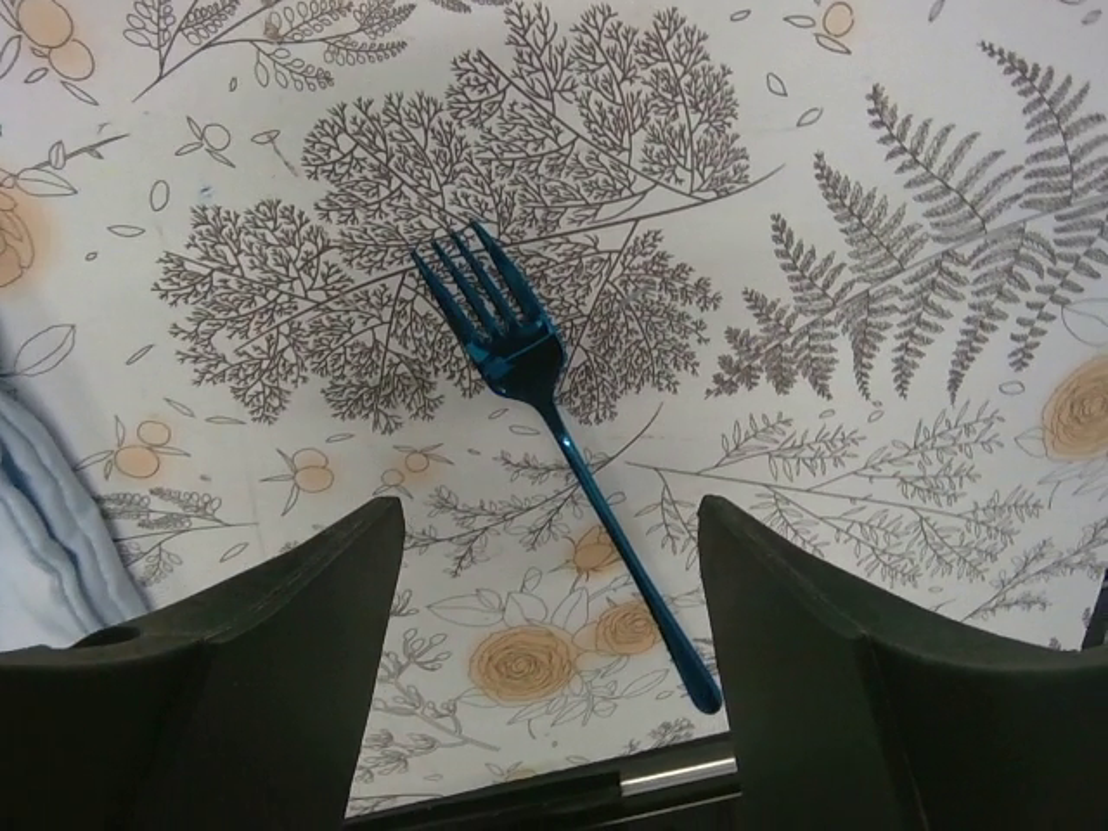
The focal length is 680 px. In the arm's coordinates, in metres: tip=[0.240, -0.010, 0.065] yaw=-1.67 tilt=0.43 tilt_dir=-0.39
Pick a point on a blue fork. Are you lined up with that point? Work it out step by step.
Blue fork: at (513, 347)
Spot straight below the gripper: (527, 409)
Offset right in the picture ≈ -0.003 m
Offset up in the picture ≈ 0.020 m
Picture right, in the arm's axes = (cos(yaw), sin(yaw)) = (cos(-1.67), sin(-1.67)) = (-0.099, -0.995)
Picture up, in the arm's axes = (-sin(yaw), cos(yaw)) = (0.995, -0.099)
Move = offset right × picture right + offset up × picture up = -0.003 × (-0.099, -0.995) + 0.020 × (0.995, -0.099) = (0.020, 0.001) m
Goal = tip + move = (0.240, -0.010) + (0.020, 0.001) = (0.260, -0.009) m
Distance to move = √(0.020² + 0.001²) = 0.02002 m
Lined up (within 0.02 m)? 0.02002 ≥ 0.02, so no
